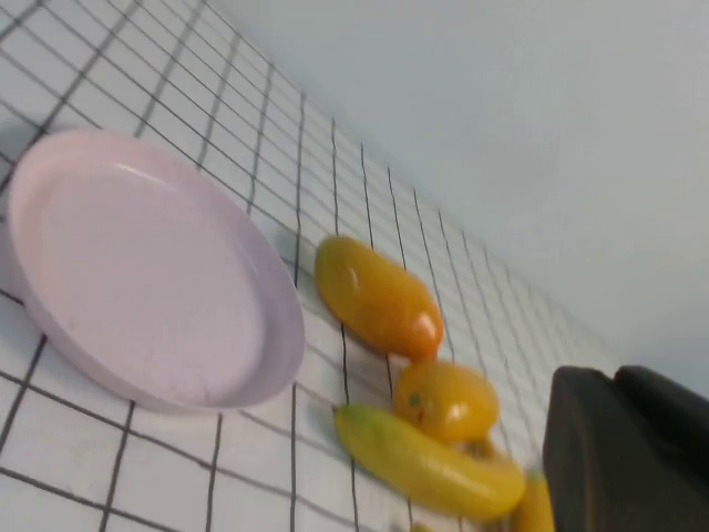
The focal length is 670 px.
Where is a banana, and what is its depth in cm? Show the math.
Pixel: (425, 466)
Edges: (410, 498), (433, 440)
Span in pixels = √((433 - 410)² + (498 - 440)²) = 62 px
Physical span ≈ 3.7 cm
Distance from the camera = focal length × physical span / span in pixels = 670 × 3.7 / 62 = 40.0 cm
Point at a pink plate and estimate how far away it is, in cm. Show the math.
Pixel: (144, 278)
Edges: (25, 155), (268, 398)
Span in pixels = √((268 - 25)² + (398 - 155)²) = 344 px
Physical span ≈ 17.3 cm
Distance from the camera = focal length × physical span / span in pixels = 670 × 17.3 / 344 = 33.7 cm
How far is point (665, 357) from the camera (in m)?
1.02
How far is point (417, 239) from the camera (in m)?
0.71
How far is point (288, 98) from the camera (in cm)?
70.3
